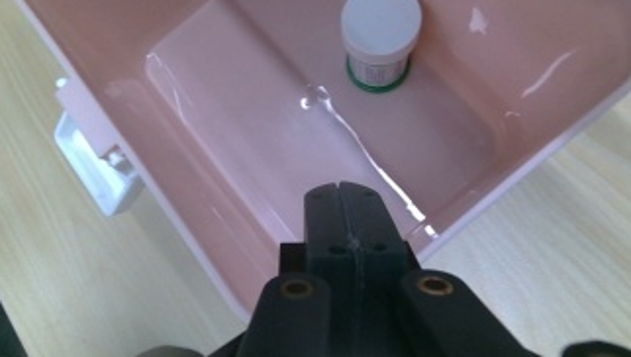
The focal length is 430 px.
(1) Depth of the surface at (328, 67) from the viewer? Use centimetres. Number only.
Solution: 27.4
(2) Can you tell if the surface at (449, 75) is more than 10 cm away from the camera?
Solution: Yep
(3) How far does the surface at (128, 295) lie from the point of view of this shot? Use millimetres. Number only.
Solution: 262
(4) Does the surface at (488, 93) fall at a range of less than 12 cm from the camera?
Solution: Nope
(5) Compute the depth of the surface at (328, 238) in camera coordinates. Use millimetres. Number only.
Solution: 87
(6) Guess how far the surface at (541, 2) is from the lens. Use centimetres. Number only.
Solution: 16.9
